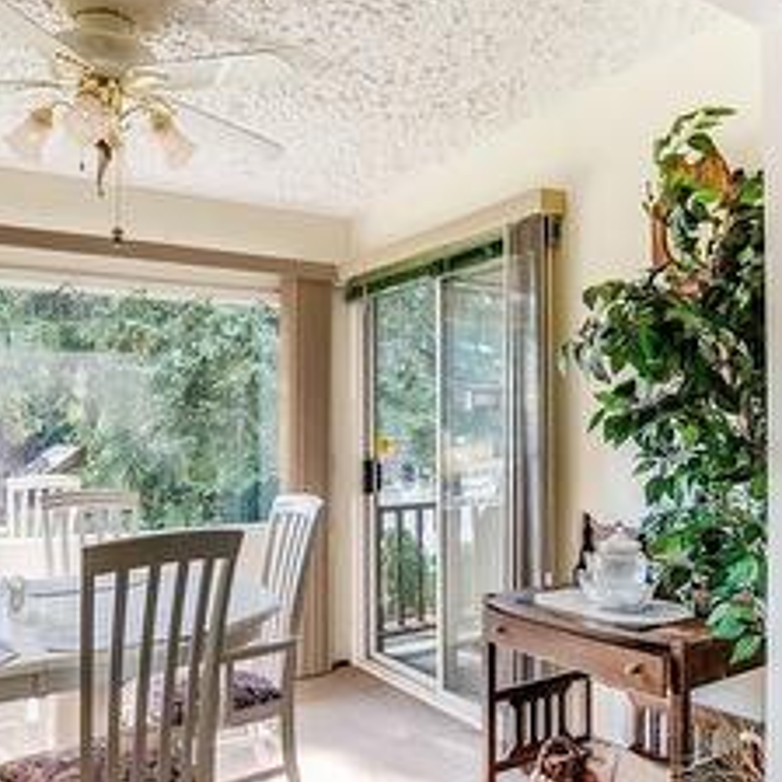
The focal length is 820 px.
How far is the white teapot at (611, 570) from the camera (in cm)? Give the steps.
Edges: (617, 528), (617, 611)
Real size ≈ 24.2 cm
Size in pixels = 611 - 528 = 83 px
Distance = focal length × real size / size in pixels = 820 × 24.2 / 83 = 239.1 cm
